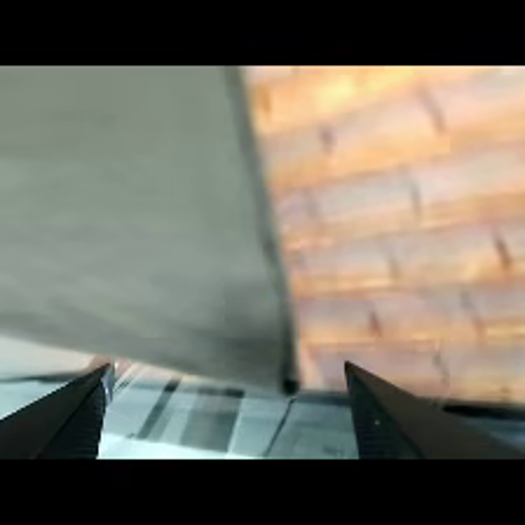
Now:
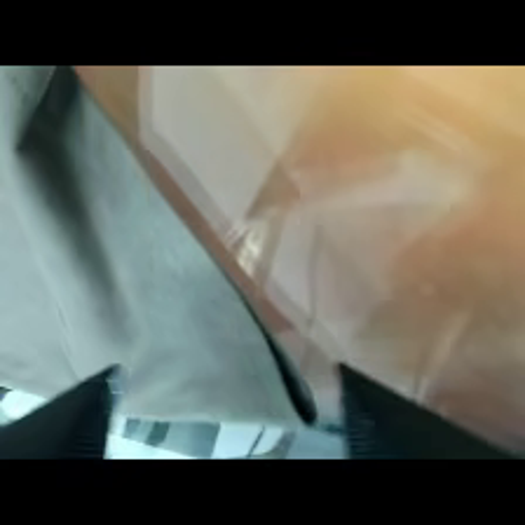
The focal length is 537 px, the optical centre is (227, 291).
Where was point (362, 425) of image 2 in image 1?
on the gripper
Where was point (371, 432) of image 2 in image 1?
on the gripper
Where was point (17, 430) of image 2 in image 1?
on the gripper
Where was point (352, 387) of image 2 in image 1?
on the gripper
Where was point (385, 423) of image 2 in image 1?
on the gripper
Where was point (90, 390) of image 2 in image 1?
on the gripper
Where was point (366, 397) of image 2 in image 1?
on the gripper
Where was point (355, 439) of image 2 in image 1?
on the gripper
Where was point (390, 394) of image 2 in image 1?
on the gripper
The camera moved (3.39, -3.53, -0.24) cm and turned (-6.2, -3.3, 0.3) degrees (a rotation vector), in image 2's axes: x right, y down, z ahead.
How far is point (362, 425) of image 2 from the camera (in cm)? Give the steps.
In image 1: it moves with the camera, so can't triangulate
Estimated depth ≈ 16.8 cm
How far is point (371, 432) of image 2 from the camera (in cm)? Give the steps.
In image 1: it moves with the camera, so can't triangulate
Estimated depth ≈ 16.0 cm
